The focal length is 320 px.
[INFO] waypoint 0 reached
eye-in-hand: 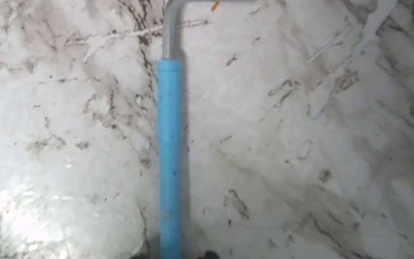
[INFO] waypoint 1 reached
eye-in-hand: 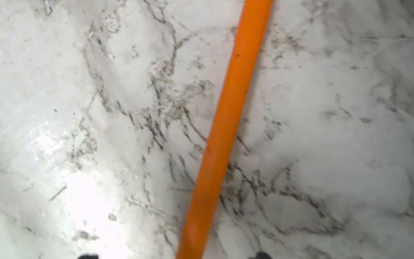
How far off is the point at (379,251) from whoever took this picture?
13.7 centimetres.
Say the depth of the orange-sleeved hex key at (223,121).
13.1 centimetres.
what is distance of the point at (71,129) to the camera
14.3 centimetres.
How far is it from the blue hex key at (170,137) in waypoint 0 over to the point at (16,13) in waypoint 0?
6.1 centimetres.
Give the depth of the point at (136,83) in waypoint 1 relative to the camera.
14.1 centimetres.
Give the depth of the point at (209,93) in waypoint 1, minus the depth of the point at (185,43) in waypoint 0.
4.3 centimetres.
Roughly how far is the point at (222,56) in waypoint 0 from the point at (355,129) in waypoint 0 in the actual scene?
4.4 centimetres.
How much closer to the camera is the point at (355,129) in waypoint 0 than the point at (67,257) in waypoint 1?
4.2 centimetres.
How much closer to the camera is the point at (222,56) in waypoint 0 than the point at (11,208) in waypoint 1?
4.6 centimetres.
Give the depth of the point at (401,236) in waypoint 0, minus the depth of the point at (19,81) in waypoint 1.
-4.0 centimetres.
